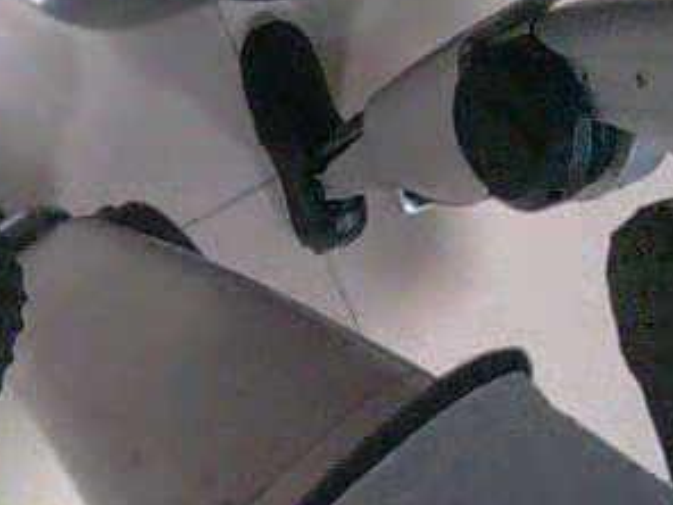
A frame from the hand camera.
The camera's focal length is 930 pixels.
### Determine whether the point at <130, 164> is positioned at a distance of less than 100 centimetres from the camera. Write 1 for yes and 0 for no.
1

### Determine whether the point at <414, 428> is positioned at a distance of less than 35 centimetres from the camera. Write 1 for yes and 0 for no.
1

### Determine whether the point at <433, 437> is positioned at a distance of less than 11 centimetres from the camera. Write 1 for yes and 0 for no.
0

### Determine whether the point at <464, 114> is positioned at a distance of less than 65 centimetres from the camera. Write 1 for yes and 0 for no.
1

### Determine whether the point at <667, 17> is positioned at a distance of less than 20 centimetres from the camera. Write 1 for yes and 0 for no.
0

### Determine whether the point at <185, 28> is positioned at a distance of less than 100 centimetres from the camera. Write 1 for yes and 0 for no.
1

